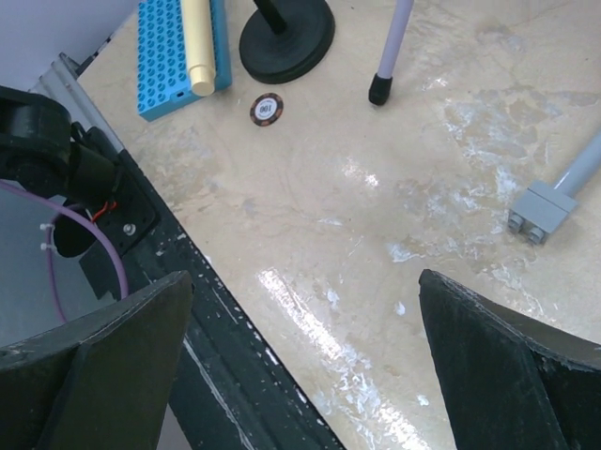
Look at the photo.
Fingertips: closer than 30 cm to the cream-yellow toy microphone at (197, 25)?
[A] Yes
[B] No
B

